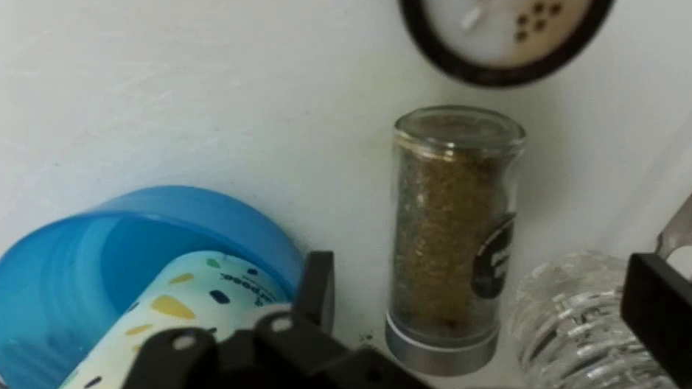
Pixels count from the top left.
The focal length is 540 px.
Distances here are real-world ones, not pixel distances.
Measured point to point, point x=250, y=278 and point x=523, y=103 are 0.119 m apart.
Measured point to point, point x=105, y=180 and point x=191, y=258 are 0.045 m apart.
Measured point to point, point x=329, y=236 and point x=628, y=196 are 0.116 m apart.
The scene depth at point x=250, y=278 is 0.208 m.
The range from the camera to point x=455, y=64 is 0.097 m.
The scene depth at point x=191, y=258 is 0.212 m.
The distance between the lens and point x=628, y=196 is 0.200 m.
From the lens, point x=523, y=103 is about 0.189 m away.
